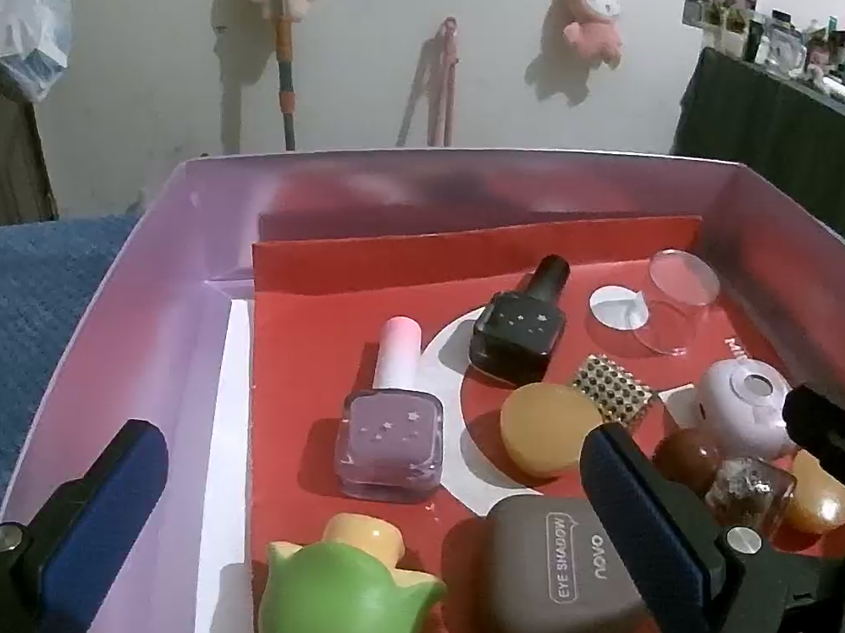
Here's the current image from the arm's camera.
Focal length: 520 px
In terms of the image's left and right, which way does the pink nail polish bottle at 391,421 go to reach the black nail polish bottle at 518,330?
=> right
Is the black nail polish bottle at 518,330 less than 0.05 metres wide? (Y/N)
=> Y
